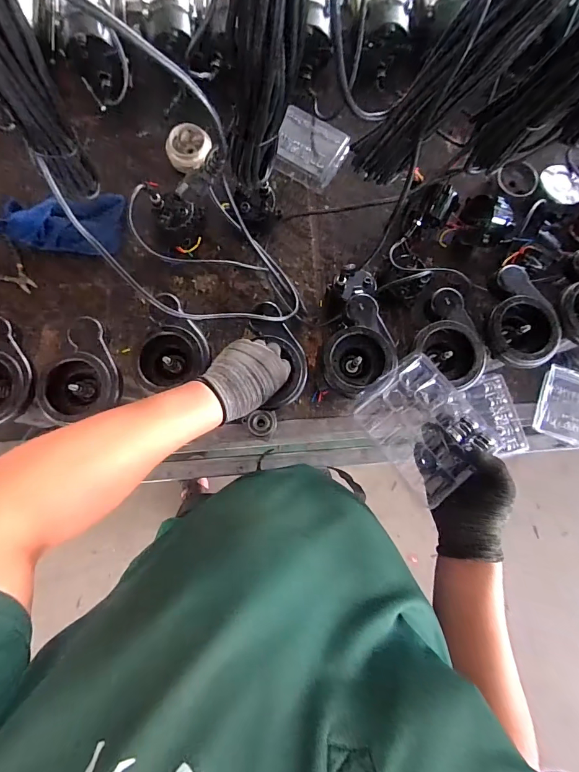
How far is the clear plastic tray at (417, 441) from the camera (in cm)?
49.0
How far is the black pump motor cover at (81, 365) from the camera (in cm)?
59.7
